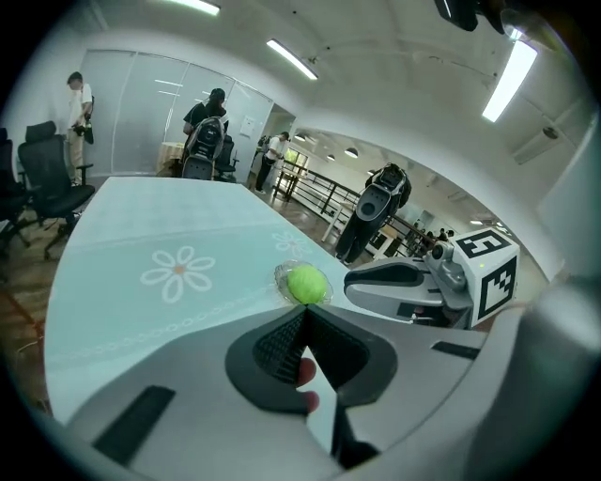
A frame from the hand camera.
The distance between the camera and the table @ x=177, y=272 comes out to 24cm.
Measured from the camera, point x=272, y=302 is 29cm away.
In camera coordinates, point x=217, y=271 has a depth of 29cm.
The actual distance between the table @ x=177, y=272 and point x=225, y=235 is close to 19cm.
Point x=415, y=185 and point x=322, y=156 sit about 302cm from each other.
The distance between the lens and point x=415, y=185 is 309cm.
